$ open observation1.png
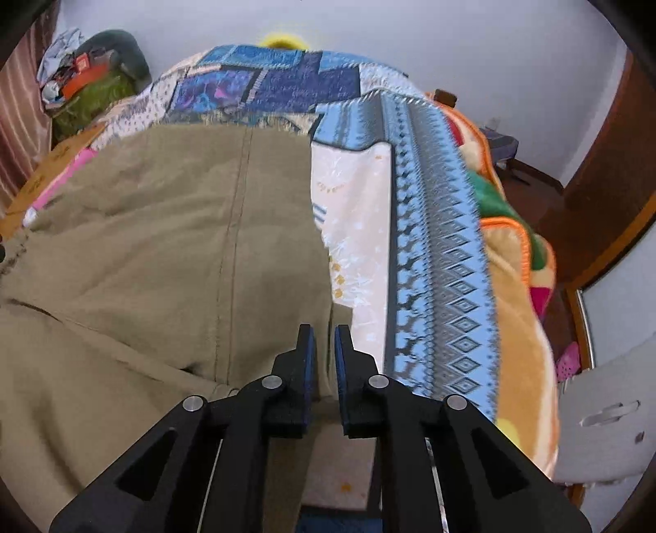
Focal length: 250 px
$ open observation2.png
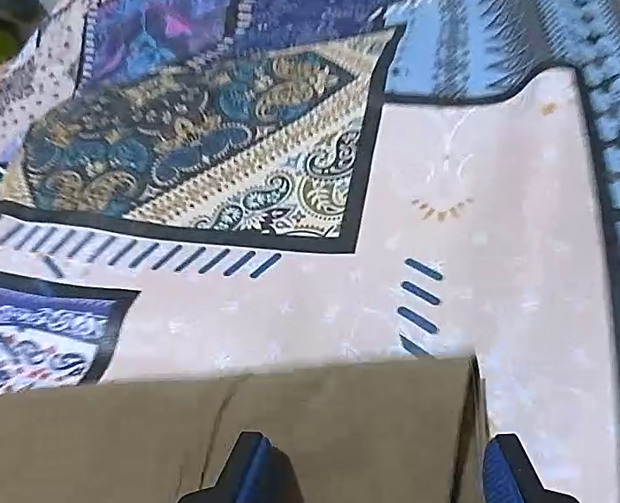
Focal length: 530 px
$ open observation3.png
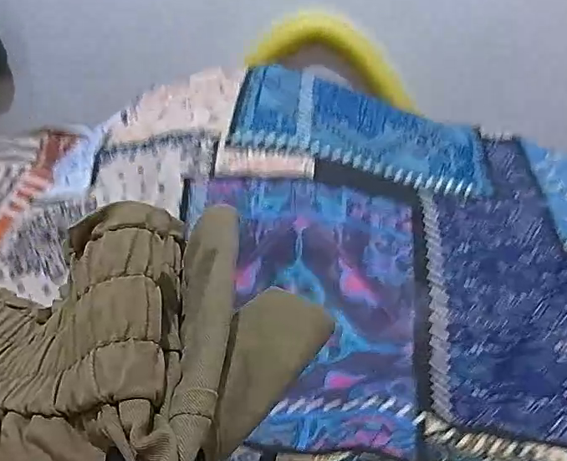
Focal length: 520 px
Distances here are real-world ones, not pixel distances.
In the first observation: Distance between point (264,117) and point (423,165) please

Approximately 18.6 centimeters.

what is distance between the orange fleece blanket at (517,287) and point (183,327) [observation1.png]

Close to 25.9 centimeters.

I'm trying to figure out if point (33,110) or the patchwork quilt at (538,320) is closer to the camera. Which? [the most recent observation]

That would be the patchwork quilt at (538,320).

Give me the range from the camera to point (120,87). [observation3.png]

134.4 centimeters from the camera.

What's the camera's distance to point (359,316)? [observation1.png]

Estimated at 16.4 centimeters.

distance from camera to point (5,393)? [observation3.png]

Looks like 13.7 centimeters.

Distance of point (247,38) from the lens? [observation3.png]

It's roughly 123.8 centimeters from the lens.

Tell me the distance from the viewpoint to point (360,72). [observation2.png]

About 24.4 centimeters.

